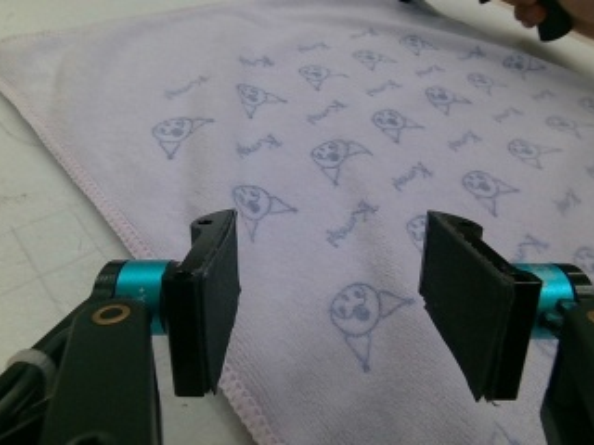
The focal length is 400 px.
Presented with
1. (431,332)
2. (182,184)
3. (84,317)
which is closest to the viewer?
(84,317)

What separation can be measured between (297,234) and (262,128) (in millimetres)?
71

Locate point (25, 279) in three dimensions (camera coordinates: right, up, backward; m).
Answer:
(-0.088, -0.018, -0.128)

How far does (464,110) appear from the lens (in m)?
0.256

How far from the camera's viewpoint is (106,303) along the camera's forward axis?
0.226 feet

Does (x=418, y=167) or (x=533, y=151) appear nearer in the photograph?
(x=418, y=167)

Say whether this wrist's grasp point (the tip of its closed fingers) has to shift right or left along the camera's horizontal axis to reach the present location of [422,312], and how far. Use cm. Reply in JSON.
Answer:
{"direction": "right", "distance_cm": 3.7}

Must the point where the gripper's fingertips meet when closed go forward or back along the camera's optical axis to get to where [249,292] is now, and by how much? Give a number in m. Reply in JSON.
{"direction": "forward", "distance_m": 0.026}

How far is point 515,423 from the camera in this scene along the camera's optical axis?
0.123 metres

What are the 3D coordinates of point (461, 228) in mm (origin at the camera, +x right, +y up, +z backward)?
(37, -1, -91)

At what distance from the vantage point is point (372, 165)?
0.201 meters

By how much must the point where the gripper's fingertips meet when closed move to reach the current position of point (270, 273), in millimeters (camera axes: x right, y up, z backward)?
(-18, -11, -32)

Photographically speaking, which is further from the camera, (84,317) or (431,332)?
(431,332)

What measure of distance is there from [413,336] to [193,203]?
0.097 m

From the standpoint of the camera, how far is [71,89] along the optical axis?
0.657 feet

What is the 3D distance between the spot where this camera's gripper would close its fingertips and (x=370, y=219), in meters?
0.065

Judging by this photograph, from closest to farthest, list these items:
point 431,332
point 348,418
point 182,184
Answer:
point 348,418 → point 431,332 → point 182,184

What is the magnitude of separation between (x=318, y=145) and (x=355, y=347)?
108 millimetres

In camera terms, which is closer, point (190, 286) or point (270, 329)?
point (190, 286)

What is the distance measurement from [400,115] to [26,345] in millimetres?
210

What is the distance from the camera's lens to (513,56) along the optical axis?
1.107ft

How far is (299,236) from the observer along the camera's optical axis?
0.161m

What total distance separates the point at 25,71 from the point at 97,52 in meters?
0.040

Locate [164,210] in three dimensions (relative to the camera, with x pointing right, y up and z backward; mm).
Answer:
(-52, 5, -157)

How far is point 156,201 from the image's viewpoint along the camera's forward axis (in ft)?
0.526

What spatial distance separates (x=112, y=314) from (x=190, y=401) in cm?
5.7

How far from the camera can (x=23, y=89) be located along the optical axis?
19.4 cm
